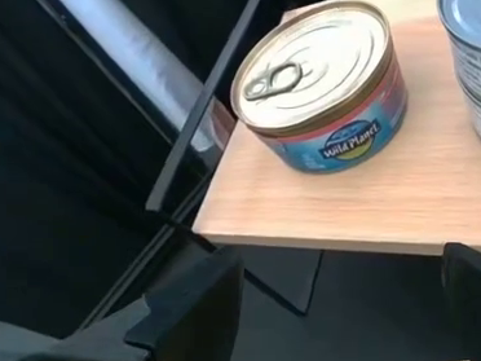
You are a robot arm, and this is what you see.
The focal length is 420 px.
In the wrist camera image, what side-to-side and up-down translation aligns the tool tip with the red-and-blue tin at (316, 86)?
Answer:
Left 3 mm, then up 36 mm
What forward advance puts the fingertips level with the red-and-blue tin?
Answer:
About 103 mm
